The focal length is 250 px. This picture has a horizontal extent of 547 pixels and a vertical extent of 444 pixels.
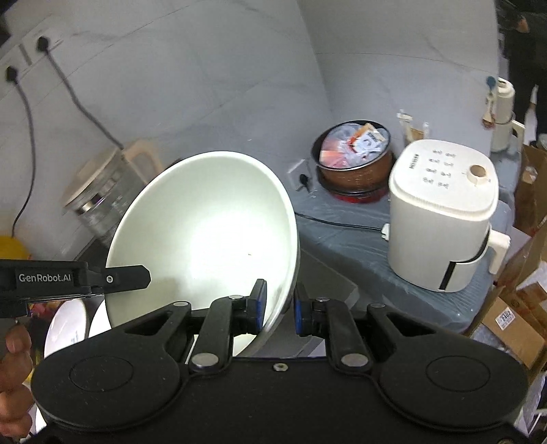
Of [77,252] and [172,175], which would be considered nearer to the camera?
[172,175]

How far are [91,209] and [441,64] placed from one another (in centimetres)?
82.2

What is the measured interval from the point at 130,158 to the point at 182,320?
447 mm

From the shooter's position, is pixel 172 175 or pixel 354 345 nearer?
pixel 354 345

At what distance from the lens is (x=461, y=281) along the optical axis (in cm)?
40.0

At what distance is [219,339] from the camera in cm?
6.5

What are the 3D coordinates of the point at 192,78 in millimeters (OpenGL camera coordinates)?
(-213, 358, -515)

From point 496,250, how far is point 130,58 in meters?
0.870

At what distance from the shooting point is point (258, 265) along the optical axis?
17.8 cm

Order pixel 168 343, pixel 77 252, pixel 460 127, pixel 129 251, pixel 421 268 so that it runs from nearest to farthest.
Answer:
pixel 168 343, pixel 129 251, pixel 421 268, pixel 77 252, pixel 460 127

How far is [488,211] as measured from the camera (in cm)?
29.3

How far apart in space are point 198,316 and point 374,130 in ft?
2.257

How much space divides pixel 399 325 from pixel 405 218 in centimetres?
36.0

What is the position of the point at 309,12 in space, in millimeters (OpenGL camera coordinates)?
(92, 667, -580)

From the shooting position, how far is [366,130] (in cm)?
64.1

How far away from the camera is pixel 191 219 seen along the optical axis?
187mm

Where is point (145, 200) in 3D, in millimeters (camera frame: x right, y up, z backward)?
(-99, 18, -168)

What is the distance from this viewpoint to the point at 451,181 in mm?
343

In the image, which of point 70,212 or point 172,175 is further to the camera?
point 70,212

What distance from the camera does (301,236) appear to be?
0.700 meters

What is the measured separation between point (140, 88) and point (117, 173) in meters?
0.237

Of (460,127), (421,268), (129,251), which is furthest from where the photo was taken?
(460,127)

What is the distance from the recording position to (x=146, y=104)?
47.3 centimetres
